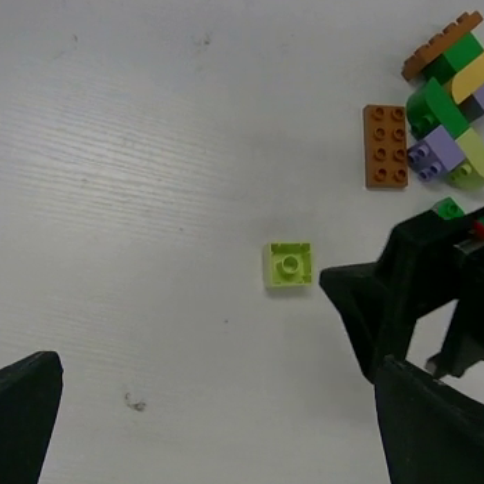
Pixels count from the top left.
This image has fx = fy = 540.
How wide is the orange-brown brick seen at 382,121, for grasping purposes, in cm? I'd put it at 3.2 cm.
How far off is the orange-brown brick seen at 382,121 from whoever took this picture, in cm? Around 41.5 cm.
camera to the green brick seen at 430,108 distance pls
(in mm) Roughly 398 mm.
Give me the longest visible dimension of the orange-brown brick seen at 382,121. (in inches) Approximately 2.4 in.
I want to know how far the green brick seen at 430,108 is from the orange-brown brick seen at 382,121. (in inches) Close to 1.4 in.
